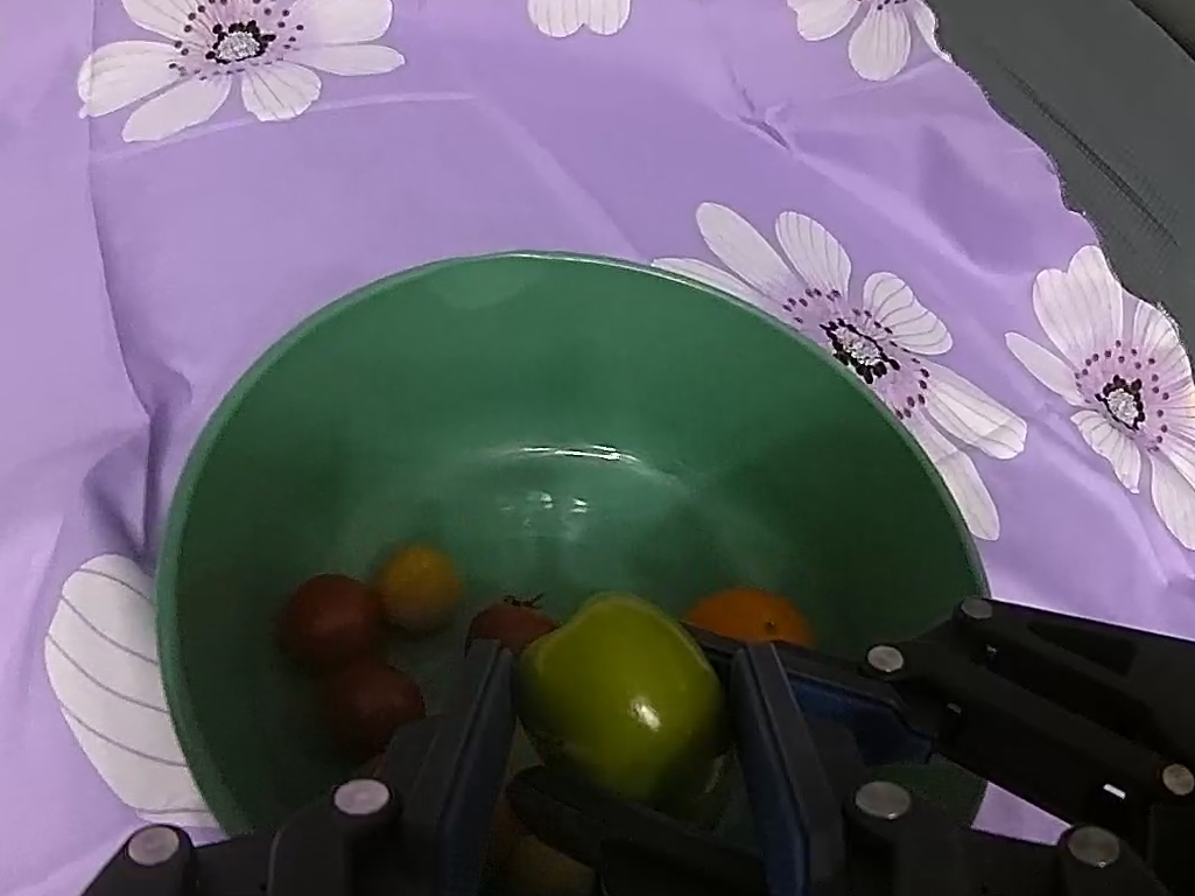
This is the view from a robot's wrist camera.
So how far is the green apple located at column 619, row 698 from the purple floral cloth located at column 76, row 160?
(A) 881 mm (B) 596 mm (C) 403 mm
(C) 403 mm
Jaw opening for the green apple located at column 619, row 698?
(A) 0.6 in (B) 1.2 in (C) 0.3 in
(B) 1.2 in
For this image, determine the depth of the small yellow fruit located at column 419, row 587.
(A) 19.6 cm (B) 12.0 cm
(A) 19.6 cm
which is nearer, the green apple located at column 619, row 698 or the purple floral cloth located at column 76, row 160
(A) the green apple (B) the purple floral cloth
(A) the green apple
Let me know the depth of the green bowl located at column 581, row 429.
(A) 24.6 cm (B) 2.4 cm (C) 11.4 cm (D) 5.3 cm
(A) 24.6 cm
